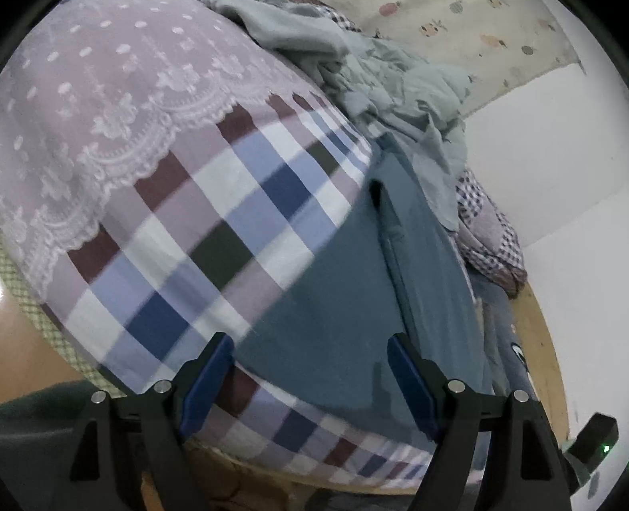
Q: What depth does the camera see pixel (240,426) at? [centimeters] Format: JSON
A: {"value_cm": 10}
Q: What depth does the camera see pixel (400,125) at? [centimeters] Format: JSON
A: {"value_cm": 51}
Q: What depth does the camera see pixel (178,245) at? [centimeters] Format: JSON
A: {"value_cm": 10}
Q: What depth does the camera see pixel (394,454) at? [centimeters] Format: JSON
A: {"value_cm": 16}
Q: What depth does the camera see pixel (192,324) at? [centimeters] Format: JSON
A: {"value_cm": 10}
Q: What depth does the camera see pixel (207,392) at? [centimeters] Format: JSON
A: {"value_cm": 8}
